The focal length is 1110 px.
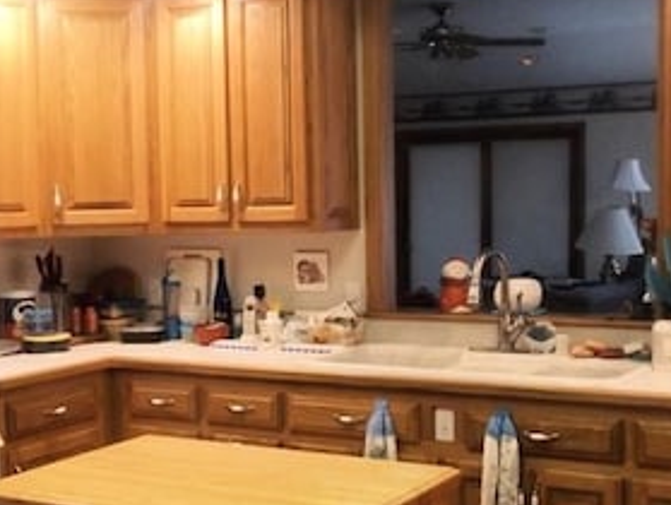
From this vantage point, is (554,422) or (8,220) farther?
(8,220)

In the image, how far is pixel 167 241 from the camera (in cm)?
464

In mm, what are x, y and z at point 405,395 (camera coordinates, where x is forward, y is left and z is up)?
(3463, -215, -445)

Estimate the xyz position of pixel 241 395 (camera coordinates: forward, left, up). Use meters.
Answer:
(3.74, 0.32, -0.48)

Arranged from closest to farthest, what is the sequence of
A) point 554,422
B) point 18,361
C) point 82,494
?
point 82,494 → point 554,422 → point 18,361

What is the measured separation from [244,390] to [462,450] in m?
0.79

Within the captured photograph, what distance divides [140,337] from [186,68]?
3.46 ft

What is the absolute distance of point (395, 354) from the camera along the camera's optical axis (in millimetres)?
4050

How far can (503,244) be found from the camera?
9215 millimetres

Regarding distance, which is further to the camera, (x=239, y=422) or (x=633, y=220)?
(x=633, y=220)

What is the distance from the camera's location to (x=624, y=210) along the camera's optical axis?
747 cm

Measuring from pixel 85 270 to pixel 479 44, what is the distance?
8.53 feet

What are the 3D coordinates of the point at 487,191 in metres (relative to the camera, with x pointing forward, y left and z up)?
(9.23, -1.24, 0.50)

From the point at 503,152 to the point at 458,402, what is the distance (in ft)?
20.0

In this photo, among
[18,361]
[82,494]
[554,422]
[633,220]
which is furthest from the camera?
[633,220]

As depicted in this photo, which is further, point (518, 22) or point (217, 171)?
point (518, 22)

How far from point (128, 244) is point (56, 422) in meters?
1.15

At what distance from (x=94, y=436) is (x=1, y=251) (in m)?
0.92

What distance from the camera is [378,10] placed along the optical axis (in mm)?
4149

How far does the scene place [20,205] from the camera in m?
4.00

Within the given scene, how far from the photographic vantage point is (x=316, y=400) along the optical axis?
3.61 meters

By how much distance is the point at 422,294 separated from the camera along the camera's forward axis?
15.4 ft

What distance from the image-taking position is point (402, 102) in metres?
9.49
